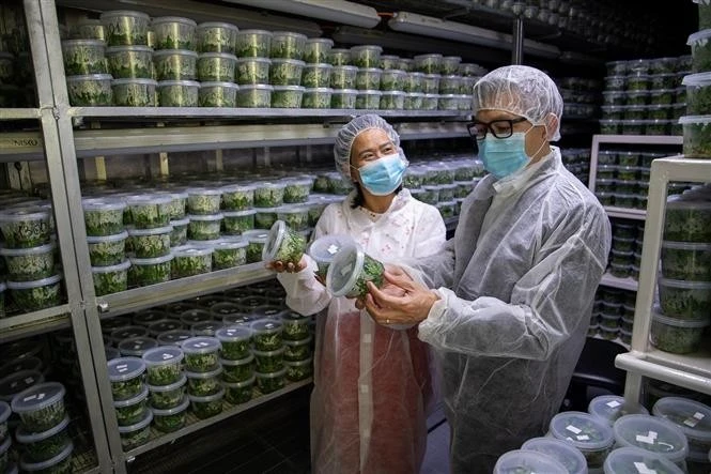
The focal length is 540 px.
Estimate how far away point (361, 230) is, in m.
1.502
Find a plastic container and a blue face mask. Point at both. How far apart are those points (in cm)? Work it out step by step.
Plastic container: pixel (584, 434), depth ≈ 97.6 cm
Blue face mask: pixel (504, 154), depth ≈ 119.4 cm
Offset in the image plane ≈ 54.7 cm
Depth offset = 119.4 - 97.6 = 21.8 cm
Total distance = sqrt(offset in the image plane^2 + depth offset^2) = sqrt(54.7^2 + 21.8^2) = 58.9 cm
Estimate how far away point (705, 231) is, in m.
0.964
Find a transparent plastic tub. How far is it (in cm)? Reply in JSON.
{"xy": [652, 436], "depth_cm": 94.5}
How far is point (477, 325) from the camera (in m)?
1.044
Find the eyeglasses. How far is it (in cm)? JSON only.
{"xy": [493, 127], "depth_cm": 119.6}
